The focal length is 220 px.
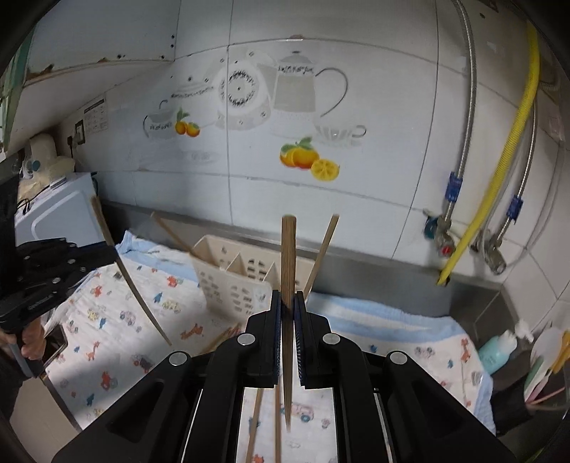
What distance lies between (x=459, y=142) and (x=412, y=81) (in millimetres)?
119

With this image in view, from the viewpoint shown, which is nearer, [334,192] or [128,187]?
[334,192]

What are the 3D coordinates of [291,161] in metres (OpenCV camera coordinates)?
(0.011, -0.132, 0.344)

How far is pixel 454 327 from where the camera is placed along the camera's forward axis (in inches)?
13.08

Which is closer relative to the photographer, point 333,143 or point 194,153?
point 333,143

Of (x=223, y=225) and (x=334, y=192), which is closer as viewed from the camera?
(x=334, y=192)

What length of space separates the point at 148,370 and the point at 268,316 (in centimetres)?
35.8

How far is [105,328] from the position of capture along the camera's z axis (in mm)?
322

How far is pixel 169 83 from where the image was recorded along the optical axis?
0.998ft

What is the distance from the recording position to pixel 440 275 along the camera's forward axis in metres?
0.350

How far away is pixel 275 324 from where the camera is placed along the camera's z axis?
3.32 inches

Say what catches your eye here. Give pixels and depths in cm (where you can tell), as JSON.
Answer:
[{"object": "white appliance", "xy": [53, 213]}, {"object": "yellow hose", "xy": [499, 177]}, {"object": "holder", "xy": [228, 281], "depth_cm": 31.4}, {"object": "teal bottle", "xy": [497, 350]}]

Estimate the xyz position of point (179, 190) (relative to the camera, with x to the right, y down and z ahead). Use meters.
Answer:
(-0.237, -0.117, 0.447)

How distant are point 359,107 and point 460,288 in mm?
399

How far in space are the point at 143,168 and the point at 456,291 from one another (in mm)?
774

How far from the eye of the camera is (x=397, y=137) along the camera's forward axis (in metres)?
0.269

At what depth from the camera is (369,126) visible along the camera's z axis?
0.901 ft

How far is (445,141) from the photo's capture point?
0.241 metres
